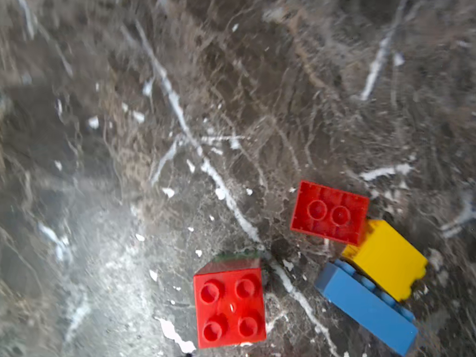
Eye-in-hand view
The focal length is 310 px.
<question>Imagine sliding the blue brick near (343, 285) to where the yellow brick near (386, 258) is: how far left/right, up/down and forward/back does it go, by the camera's axes? A rough figure will do.</question>
<answer>right 28 millimetres, up 15 millimetres, forward 3 millimetres</answer>
<question>In the robot's view, is the yellow brick near (386, 258) wider than 20 millimetres? (yes/no)</question>
<answer>yes</answer>
